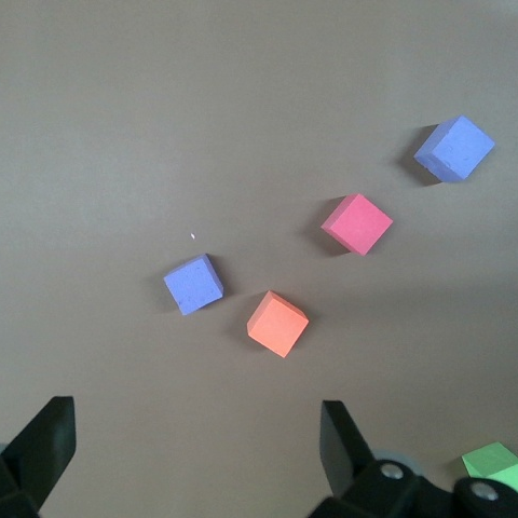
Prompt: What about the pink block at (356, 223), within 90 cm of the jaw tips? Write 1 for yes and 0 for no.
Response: 1

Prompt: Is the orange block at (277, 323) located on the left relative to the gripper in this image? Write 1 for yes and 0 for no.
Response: 0

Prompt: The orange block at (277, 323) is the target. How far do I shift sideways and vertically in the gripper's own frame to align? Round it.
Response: Shift 8 cm to the right and 5 cm down.

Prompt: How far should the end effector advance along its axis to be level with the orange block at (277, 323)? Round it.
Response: Something like 41 cm.

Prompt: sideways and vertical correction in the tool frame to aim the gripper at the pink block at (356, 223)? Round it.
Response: Aligning the claw with the pink block at (356, 223) in the gripper's own frame takes 18 cm to the right and 8 cm up.

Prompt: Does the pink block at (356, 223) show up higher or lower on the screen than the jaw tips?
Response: In the shot, the pink block at (356, 223) appears higher than the jaw tips.

